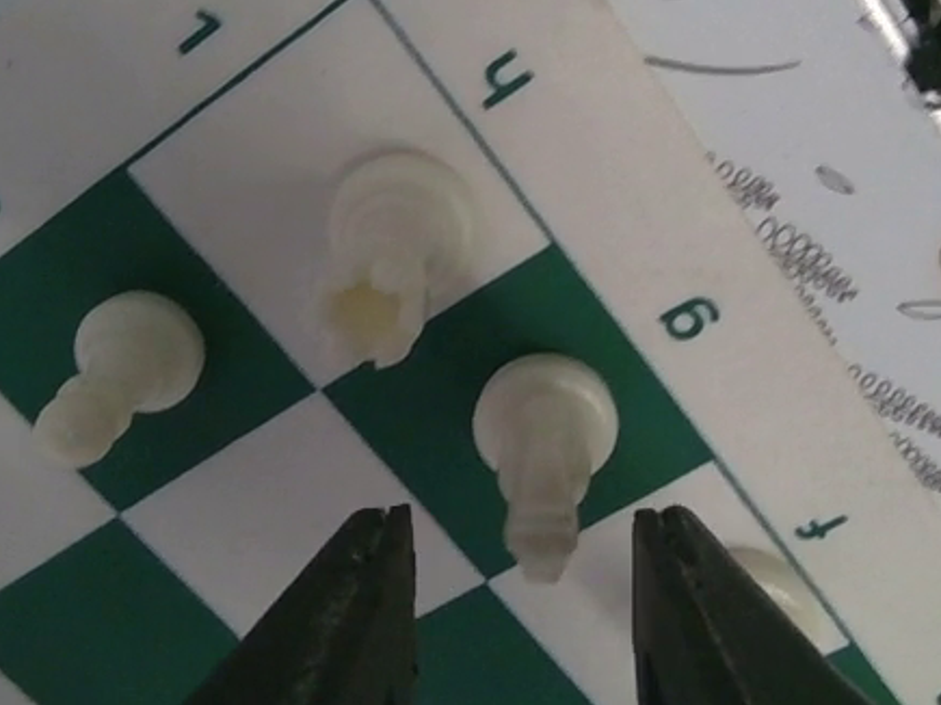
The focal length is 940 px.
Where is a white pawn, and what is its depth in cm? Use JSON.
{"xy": [139, 349], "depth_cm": 11.5}
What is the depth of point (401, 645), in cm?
8.8
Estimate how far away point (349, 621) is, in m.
0.068
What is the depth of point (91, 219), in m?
0.116
